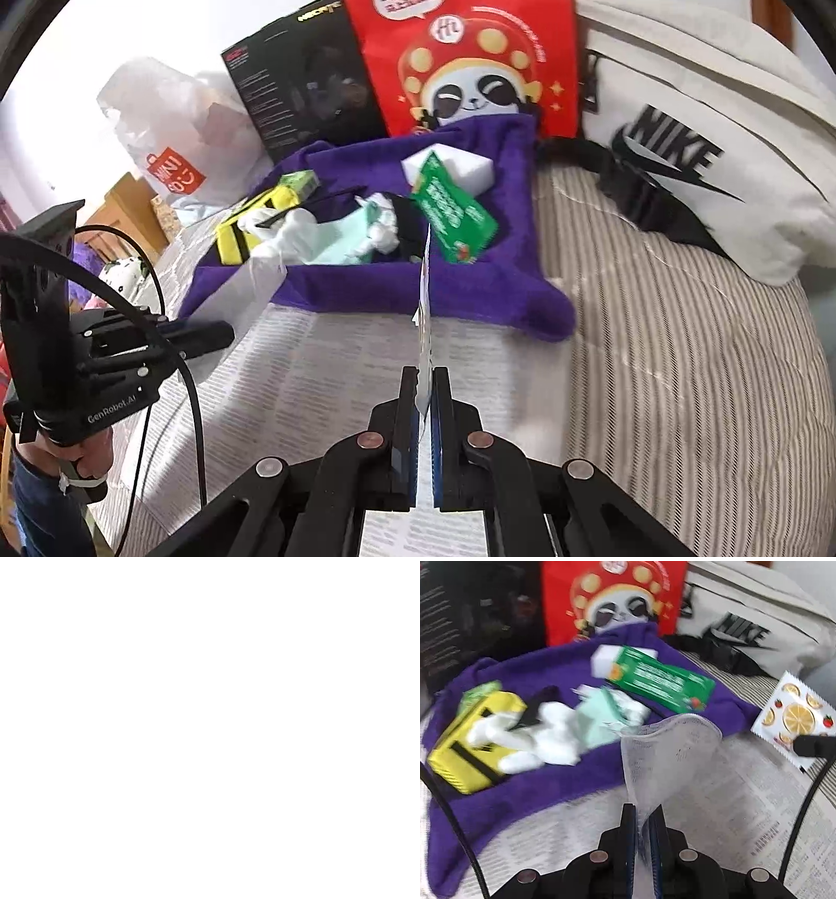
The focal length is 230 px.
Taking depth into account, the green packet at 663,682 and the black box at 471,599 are 11.2 inches apart.
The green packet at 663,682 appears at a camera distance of 10.7 inches.
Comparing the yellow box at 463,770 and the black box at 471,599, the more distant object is the black box.
